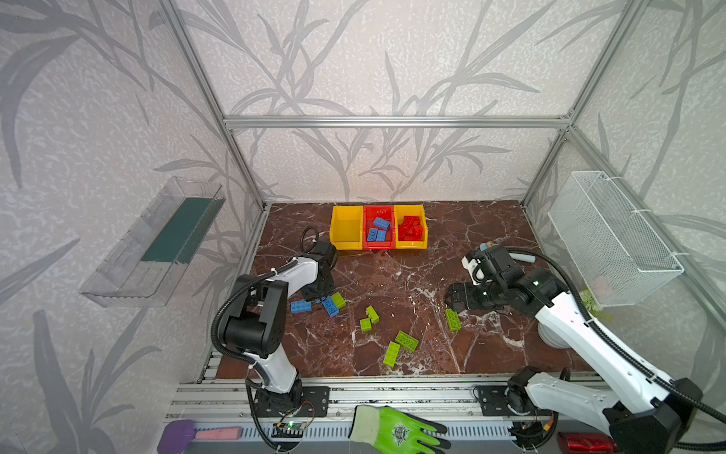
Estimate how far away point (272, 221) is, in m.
1.168
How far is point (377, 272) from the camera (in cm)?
101.3
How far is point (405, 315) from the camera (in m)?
0.911
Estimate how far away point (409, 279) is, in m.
0.995
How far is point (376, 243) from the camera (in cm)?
105.7
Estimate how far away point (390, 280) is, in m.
0.992
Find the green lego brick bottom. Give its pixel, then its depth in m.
(392, 352), 0.817 m
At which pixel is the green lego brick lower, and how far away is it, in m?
(403, 338), 0.841 m
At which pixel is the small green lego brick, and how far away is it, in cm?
(365, 324), 87.4 cm
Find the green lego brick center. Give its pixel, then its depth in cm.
(371, 313), 88.7 cm
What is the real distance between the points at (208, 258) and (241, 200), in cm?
29.8
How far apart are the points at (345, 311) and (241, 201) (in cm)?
62.5
